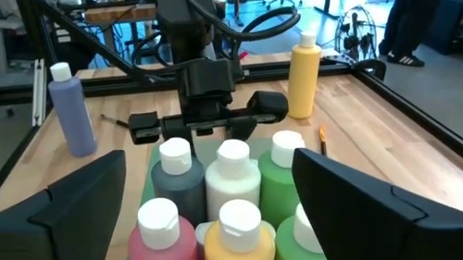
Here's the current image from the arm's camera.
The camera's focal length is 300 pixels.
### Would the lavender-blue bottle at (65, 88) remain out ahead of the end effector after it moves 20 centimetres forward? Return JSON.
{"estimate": true}

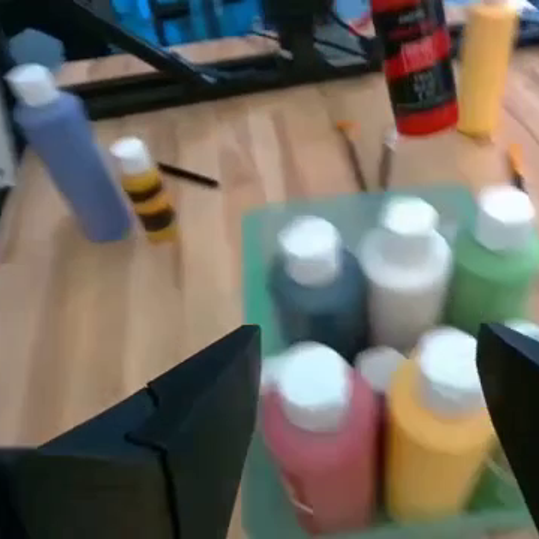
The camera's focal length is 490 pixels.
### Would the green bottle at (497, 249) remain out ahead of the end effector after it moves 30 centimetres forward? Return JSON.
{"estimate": false}

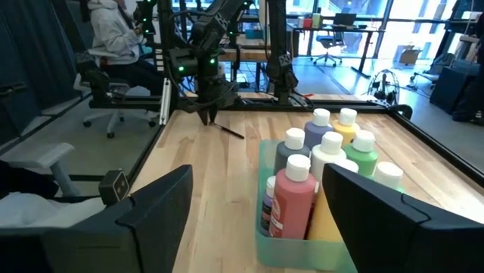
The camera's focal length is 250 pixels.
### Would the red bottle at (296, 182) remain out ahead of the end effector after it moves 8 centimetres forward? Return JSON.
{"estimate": true}

